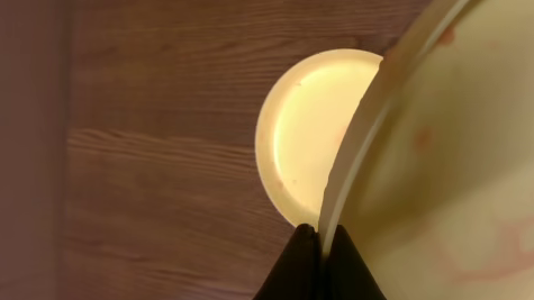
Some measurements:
(1) Estimate the straight-line distance from the gripper tips to the yellow-green plate near (499, 135).
1. 1.1 inches
2. 4.0 inches
3. 1.7 inches
4. 2.6 inches
Solution: 4
